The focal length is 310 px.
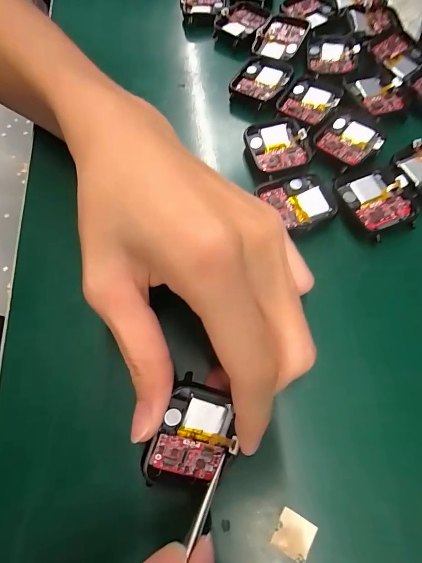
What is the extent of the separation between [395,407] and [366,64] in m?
0.246

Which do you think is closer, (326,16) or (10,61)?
(10,61)

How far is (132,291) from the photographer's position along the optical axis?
0.127 meters

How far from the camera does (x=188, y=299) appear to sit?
10.6cm

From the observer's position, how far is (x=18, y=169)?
1.230m

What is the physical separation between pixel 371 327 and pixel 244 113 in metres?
0.178

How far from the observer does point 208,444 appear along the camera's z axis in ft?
0.443

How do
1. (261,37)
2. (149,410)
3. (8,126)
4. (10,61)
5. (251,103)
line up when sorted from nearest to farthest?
(149,410) → (10,61) → (251,103) → (261,37) → (8,126)

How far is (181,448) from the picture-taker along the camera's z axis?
0.132 metres

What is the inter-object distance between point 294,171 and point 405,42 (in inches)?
5.89

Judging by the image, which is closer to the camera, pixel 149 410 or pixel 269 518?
pixel 149 410

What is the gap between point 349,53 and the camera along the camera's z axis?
0.229 metres

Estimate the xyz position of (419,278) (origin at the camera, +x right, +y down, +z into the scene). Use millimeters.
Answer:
(135, -2, 198)

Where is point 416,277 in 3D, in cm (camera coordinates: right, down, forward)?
(13.2, -0.3, 19.7)

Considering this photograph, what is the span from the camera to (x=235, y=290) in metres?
0.100

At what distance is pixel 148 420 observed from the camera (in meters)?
0.122

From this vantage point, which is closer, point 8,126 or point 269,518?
point 269,518

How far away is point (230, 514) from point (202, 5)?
42.8 centimetres

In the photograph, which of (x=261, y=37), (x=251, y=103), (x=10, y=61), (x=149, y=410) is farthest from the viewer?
(x=261, y=37)

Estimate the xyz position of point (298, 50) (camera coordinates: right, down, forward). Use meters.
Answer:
(0.067, -0.176, 0.233)

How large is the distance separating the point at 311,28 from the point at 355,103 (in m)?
0.087

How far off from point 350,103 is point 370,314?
0.145 meters

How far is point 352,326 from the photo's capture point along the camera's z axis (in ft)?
0.712
